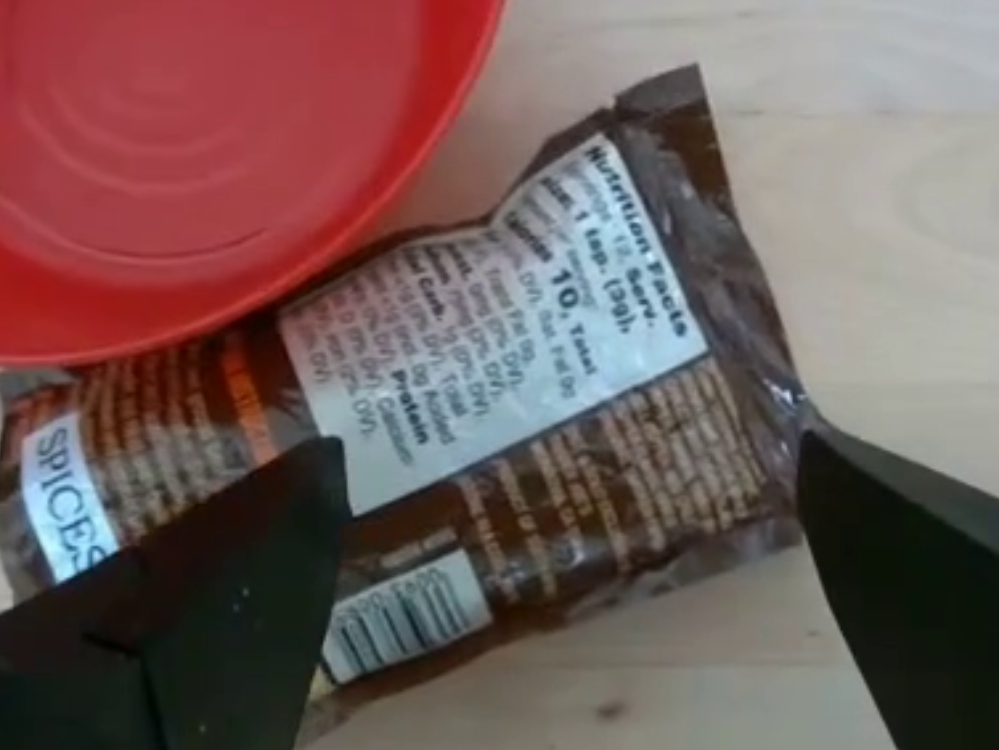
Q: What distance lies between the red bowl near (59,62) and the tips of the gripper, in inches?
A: 4.2
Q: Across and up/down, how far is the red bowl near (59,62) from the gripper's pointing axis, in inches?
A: 3.2 to the left, 1.8 up
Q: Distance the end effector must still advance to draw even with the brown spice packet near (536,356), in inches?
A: 0.6
